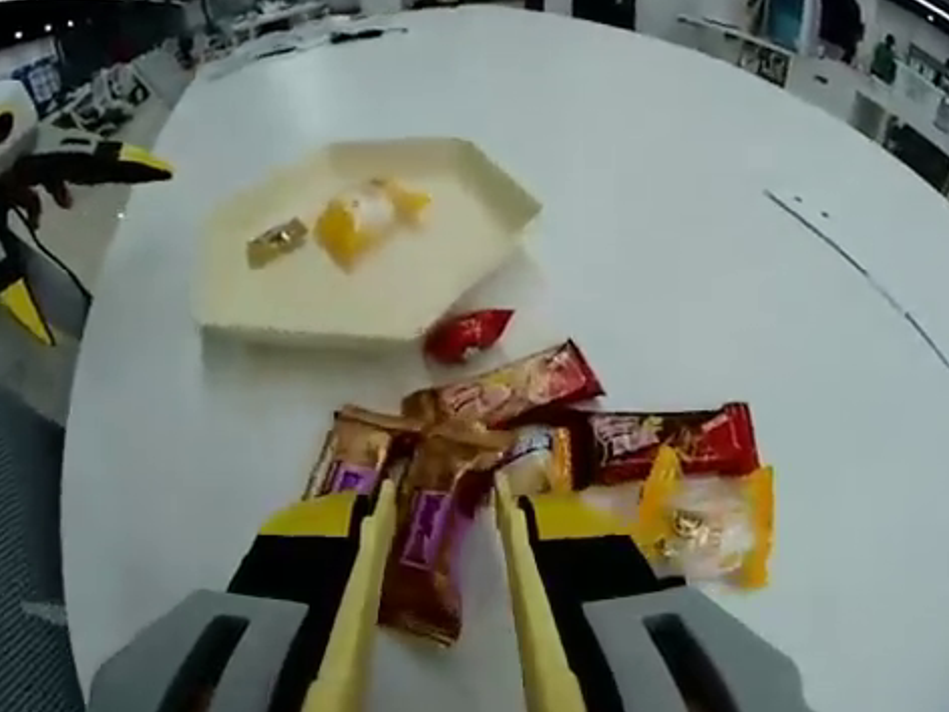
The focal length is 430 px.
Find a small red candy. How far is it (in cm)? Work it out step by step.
Location: (469, 332)
Opposite edges: (426, 353), (511, 317)
Apparent size = sqrt((511 - 426)^2 + (353 - 317)^2) = 92 px
Real size ≈ 4.3 cm
Distance = focal length * real size / apparent size = 430 * 4.3 / 92 = 20.1 cm
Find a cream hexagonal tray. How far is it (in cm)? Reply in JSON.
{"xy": [300, 300], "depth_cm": 23.7}
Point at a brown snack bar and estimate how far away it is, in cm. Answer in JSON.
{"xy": [366, 441], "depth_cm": 16.3}
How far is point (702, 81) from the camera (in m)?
0.56
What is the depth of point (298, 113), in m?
0.51
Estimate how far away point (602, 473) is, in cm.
14.8
